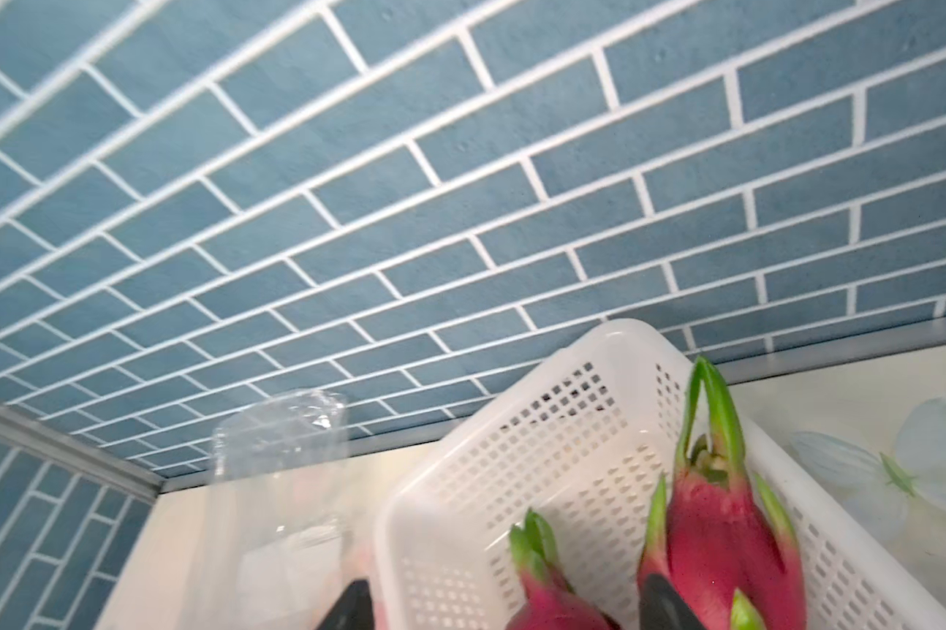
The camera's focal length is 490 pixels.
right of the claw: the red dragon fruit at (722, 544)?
Yes.
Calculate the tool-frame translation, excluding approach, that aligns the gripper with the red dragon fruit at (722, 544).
It's 0.127m to the right and 0.144m down in the gripper's frame.
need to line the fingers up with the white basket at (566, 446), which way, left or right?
I'd say right.
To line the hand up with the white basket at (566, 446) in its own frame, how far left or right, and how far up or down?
The in-plane displacement from the gripper axis to the white basket at (566, 446) amounts to 0.060m to the right and 0.193m down.
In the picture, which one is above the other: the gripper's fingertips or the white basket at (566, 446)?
In the picture, the white basket at (566, 446) is above the gripper's fingertips.
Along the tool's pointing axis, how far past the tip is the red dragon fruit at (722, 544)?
It's 0.134m.
